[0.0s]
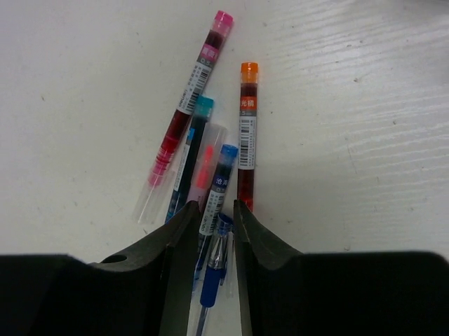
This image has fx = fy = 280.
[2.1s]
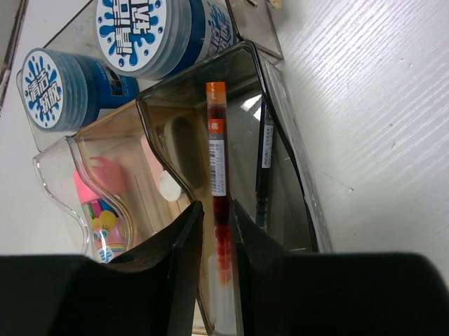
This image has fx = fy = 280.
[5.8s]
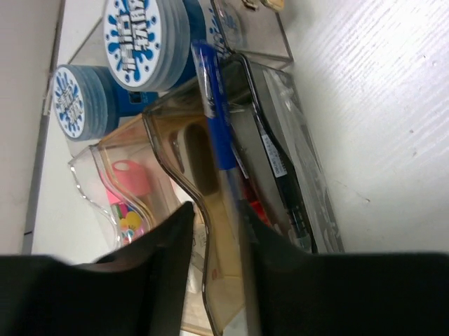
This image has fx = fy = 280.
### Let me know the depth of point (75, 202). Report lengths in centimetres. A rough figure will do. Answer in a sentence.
Relative to the camera, point (75, 202) sits at a depth of 46cm.

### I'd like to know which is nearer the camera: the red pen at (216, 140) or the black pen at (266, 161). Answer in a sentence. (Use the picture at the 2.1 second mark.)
Between the black pen at (266, 161) and the red pen at (216, 140), the nearer to the camera turns out to be the red pen.

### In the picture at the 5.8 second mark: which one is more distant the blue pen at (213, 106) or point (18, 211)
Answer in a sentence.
Comparing the blue pen at (213, 106) with point (18, 211), the object at greater depth is point (18, 211).

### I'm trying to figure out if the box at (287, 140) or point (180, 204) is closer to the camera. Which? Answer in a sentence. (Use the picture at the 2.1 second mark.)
Measured from the camera, the closer of the box at (287, 140) and point (180, 204) is the box at (287, 140).

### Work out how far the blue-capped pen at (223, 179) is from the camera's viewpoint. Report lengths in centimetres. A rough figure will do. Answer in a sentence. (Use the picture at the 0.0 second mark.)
Along the camera's viewing axis, the blue-capped pen at (223, 179) is 16cm out.

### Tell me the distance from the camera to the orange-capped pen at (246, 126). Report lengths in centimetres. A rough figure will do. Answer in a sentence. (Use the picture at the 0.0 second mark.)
The camera depth at the orange-capped pen at (246, 126) is 15cm.

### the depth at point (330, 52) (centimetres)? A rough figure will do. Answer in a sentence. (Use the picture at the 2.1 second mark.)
Measured from the camera, point (330, 52) is 17cm away.

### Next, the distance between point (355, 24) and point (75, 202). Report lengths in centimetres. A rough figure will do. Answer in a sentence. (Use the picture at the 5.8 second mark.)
The estimated distance from point (75, 202) to point (355, 24) is 47cm.

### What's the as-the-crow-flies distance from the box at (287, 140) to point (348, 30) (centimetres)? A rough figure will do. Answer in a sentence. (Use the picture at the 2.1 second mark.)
The actual distance between the box at (287, 140) and point (348, 30) is close to 8cm.

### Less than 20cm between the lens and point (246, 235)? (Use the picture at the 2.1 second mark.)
yes

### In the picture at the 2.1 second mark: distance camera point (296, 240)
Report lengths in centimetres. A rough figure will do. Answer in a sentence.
Looking through the camera, point (296, 240) is about 20cm away.

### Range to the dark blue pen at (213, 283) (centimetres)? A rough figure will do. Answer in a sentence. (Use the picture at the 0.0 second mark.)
The camera depth at the dark blue pen at (213, 283) is 18cm.

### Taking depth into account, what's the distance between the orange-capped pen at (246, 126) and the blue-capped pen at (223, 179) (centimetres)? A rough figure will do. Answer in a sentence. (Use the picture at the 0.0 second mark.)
The distance of the orange-capped pen at (246, 126) from the blue-capped pen at (223, 179) is about 3cm.

